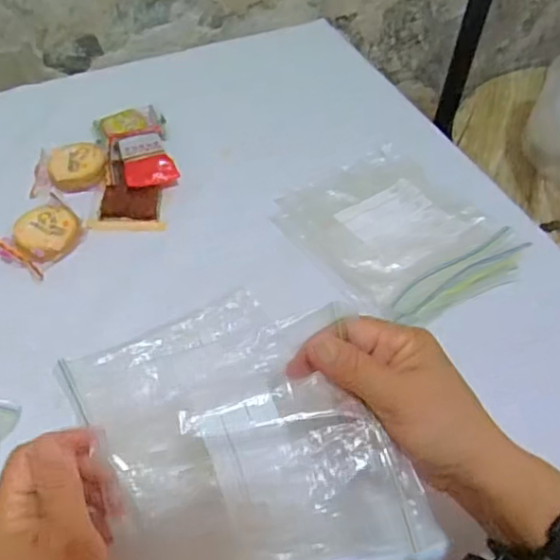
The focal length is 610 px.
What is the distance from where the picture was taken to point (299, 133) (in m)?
0.597

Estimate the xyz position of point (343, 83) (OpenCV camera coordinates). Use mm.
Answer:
(66, -204, 640)

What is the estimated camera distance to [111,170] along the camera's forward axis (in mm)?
541

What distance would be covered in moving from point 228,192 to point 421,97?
0.654 m

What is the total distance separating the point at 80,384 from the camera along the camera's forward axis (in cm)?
41.4

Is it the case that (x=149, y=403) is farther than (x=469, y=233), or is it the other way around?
(x=469, y=233)

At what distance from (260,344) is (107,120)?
0.287 meters

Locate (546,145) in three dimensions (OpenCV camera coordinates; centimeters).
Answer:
(27.6, -14.0, 63.9)

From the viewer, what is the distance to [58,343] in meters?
0.439

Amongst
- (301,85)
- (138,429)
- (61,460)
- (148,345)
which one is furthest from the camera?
(301,85)

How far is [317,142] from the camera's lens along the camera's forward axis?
0.588m

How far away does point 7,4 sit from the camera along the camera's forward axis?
715 millimetres

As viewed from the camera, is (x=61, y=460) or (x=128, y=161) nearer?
(x=61, y=460)

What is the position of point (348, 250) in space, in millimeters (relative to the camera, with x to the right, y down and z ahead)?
(56, -25, 504)

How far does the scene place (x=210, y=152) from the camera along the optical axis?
1.911 ft

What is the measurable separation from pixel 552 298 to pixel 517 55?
83.2cm

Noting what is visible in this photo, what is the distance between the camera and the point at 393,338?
1.075 ft

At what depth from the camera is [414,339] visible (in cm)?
32.8

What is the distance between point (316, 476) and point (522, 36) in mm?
1077

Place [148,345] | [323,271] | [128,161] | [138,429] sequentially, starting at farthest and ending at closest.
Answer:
[128,161] → [323,271] → [148,345] → [138,429]

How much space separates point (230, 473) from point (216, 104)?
16.37 inches

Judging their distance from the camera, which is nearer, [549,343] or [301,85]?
[549,343]

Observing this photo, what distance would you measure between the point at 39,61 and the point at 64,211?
0.385 metres
